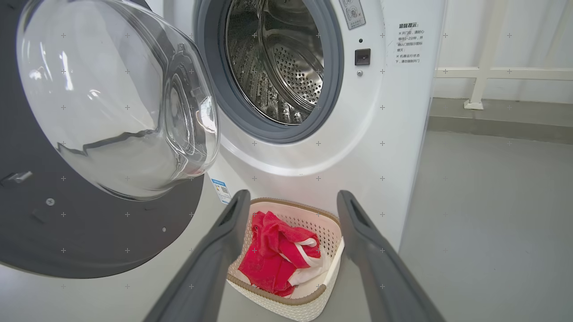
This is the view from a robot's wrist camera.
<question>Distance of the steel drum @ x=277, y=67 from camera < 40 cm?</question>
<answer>nope</answer>
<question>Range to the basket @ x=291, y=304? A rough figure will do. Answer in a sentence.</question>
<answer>I'd say 36 cm.</answer>
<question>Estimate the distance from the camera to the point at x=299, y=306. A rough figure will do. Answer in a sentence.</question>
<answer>Its depth is about 37 cm.</answer>
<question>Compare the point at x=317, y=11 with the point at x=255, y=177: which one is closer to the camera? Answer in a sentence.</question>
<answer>That's the point at x=317, y=11.</answer>
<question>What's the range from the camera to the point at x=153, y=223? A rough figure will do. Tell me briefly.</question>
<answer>Roughly 32 cm.</answer>
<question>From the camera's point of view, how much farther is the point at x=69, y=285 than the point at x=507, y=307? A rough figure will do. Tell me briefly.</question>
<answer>23 cm.</answer>
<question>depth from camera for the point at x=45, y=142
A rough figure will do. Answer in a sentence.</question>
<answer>The depth is 20 cm.</answer>
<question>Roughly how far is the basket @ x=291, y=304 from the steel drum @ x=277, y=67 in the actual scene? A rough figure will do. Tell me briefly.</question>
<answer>Best guess: 67 cm.</answer>
